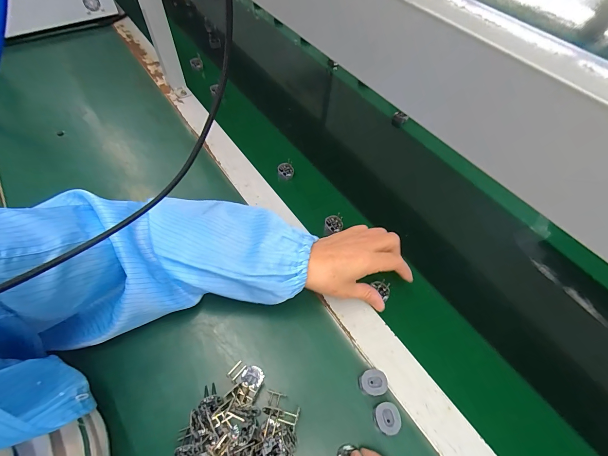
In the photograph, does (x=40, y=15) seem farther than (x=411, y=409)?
Yes

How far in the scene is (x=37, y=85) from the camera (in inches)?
28.07

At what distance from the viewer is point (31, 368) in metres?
0.230

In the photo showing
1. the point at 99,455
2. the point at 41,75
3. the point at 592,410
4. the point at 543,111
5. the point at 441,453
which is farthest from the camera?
the point at 41,75

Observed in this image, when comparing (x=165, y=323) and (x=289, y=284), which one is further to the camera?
(x=165, y=323)

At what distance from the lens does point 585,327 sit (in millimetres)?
638

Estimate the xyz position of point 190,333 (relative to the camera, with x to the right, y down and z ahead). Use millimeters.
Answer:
(-136, 127, 351)

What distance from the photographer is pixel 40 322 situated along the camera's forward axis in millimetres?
259

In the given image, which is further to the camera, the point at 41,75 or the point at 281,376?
the point at 41,75

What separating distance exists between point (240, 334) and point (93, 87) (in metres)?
0.778

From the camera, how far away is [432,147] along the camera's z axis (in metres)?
0.640

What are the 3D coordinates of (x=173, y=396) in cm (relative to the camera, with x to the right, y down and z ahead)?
(-14.7, 19.1, 33.0)

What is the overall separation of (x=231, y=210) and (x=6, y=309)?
22.4 centimetres

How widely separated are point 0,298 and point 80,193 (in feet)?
0.472

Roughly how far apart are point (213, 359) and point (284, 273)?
137 mm

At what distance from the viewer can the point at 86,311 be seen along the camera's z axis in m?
0.335

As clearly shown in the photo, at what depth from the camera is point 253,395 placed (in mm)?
320

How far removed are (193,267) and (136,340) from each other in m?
0.120

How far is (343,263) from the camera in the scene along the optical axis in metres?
0.322

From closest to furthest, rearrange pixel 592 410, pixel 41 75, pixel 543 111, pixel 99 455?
pixel 99 455
pixel 543 111
pixel 592 410
pixel 41 75

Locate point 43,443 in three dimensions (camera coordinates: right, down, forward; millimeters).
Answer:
(-196, 162, 219)

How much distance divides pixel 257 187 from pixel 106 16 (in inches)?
26.59

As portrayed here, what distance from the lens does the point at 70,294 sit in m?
0.274
